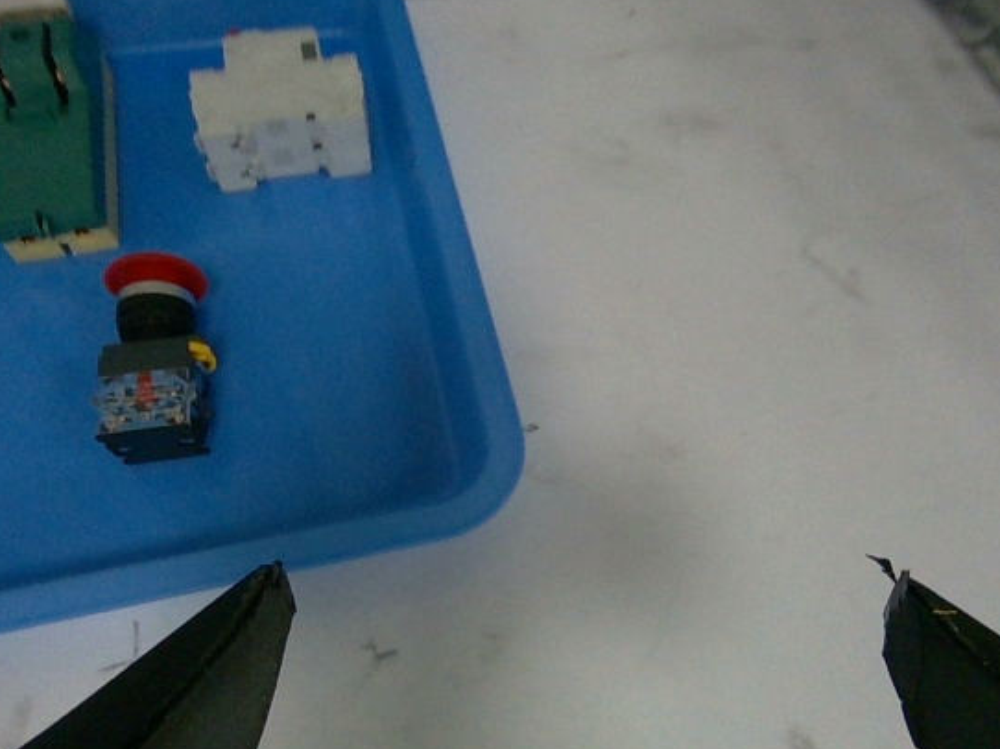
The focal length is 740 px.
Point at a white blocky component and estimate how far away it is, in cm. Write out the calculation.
Position in the image: (281, 111)
Edges: (194, 117), (364, 95)
Size in the image = sqrt((364 - 194)^2 + (117 - 95)^2) = 171 px
Real size: about 7.5 cm
Depth = focal length * real size / size in the image = 740 * 7.5 / 171 = 32.5 cm
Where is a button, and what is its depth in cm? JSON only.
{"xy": [152, 360], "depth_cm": 26.9}
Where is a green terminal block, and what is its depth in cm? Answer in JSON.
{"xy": [48, 139], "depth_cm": 31.4}
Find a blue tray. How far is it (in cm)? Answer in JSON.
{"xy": [475, 388], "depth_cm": 27.9}
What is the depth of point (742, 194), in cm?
38.1
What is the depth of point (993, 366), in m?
0.347
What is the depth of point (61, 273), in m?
0.318
